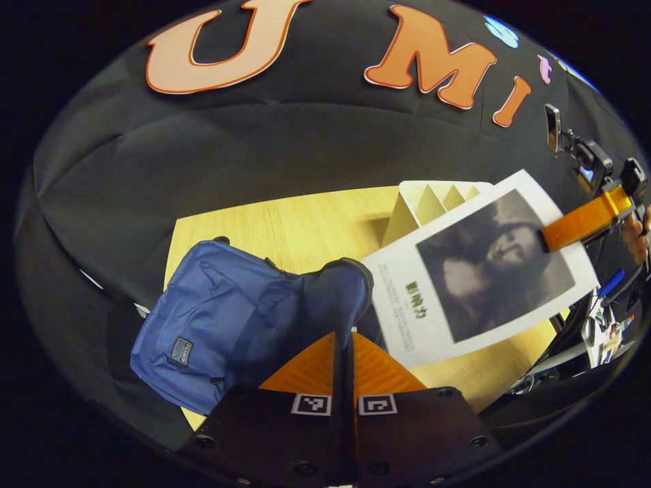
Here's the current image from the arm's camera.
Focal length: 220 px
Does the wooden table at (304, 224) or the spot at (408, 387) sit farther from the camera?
It would be the wooden table at (304, 224).
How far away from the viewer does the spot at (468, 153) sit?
I'd say 64.9 cm.
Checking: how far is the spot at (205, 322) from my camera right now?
Roughly 28.7 cm from the viewpoint.
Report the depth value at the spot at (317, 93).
Roughly 35.9 cm.
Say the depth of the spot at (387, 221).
I'd say 61.8 cm.
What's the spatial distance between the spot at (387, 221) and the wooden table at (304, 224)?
Around 24.3 cm, point to point.
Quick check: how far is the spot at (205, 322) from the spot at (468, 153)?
My estimate is 100.1 cm.
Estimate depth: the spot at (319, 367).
Looks like 9.2 cm.
